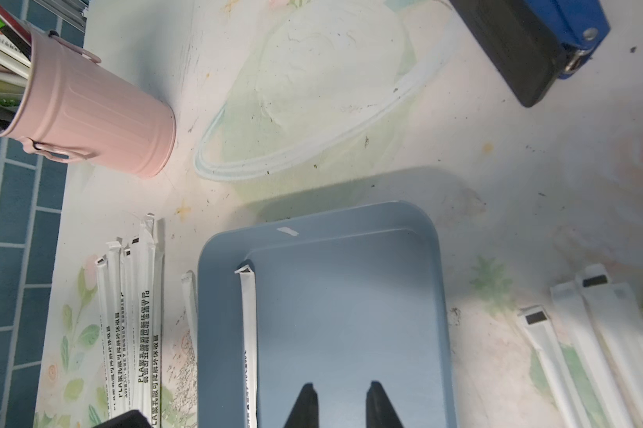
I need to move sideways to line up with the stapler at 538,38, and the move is 10.5 centimeters to the right.
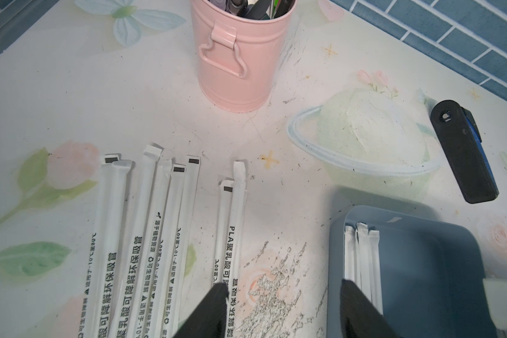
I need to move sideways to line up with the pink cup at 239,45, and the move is 3.6 centimeters to the left.
